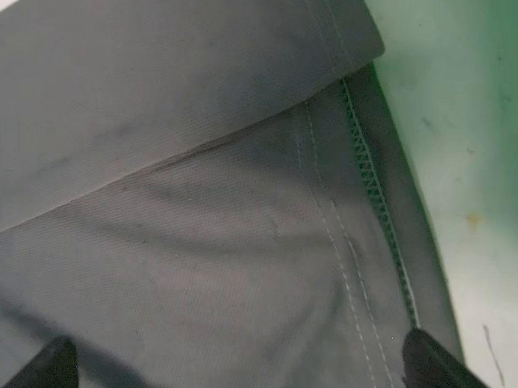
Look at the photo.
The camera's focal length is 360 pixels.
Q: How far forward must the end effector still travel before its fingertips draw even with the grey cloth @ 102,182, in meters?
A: About 0.089 m
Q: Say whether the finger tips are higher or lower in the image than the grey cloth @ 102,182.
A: Lower
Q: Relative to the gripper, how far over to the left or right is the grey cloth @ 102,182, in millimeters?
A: 62 mm to the left
